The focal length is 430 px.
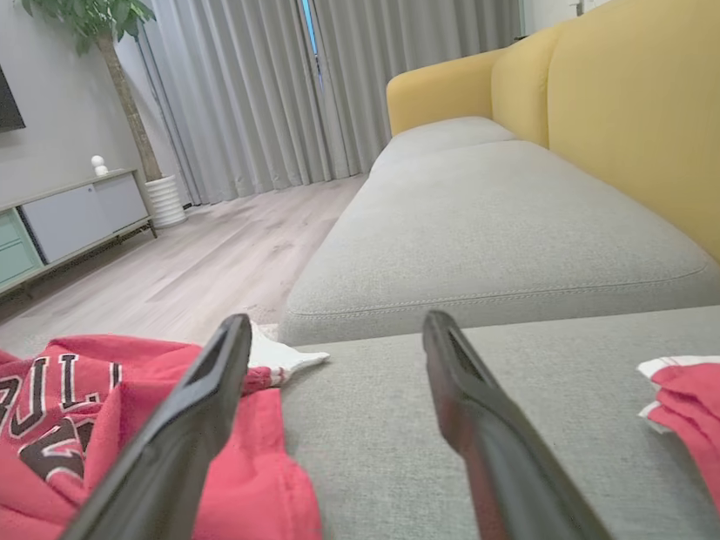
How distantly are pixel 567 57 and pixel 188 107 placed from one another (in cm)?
324.2

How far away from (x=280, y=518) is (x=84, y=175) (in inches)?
126.39

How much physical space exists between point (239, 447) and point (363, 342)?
0.588 ft

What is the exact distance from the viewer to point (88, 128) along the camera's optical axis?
282.9 centimetres

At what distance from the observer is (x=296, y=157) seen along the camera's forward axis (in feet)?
11.966

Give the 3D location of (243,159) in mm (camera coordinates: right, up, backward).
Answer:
(-1015, 952, -3713)

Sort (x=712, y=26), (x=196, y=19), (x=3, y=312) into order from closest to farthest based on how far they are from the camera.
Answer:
1. (x=712, y=26)
2. (x=3, y=312)
3. (x=196, y=19)

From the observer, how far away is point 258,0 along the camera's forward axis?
10.695 feet

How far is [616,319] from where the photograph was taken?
38.1cm

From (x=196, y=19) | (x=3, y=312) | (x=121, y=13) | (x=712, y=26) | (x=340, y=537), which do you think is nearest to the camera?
(x=340, y=537)

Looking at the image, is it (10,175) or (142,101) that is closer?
(10,175)

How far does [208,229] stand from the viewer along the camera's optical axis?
2841 millimetres

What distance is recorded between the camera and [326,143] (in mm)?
3567

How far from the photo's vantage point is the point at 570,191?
754 millimetres

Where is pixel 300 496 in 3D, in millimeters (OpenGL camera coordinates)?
(-28, -109, -199)

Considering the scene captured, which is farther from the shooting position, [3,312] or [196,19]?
[196,19]

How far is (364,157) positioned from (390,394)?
3409mm

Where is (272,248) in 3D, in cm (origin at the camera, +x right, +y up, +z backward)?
(-42.7, 10.3, -208.0)

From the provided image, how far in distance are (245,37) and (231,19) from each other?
165 mm

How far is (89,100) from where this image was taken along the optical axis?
2.873 m

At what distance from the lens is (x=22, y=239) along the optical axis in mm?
1952

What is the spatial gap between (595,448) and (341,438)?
0.142 metres
